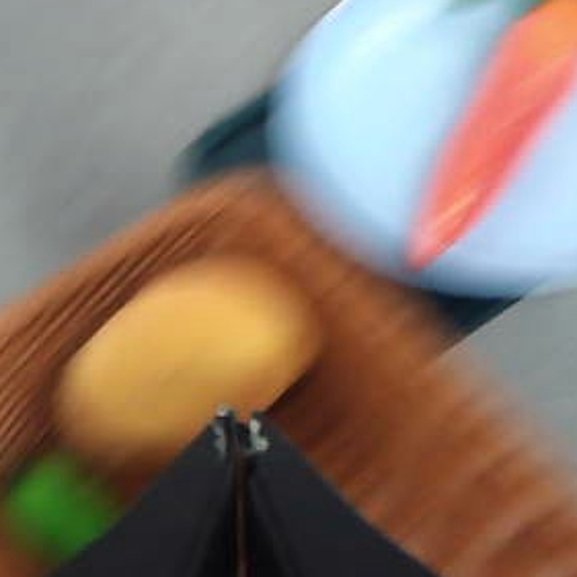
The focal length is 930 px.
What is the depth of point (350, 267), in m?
0.362
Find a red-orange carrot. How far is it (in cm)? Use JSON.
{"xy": [545, 54], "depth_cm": 43.2}
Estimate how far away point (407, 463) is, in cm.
35.9
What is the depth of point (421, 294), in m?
0.415
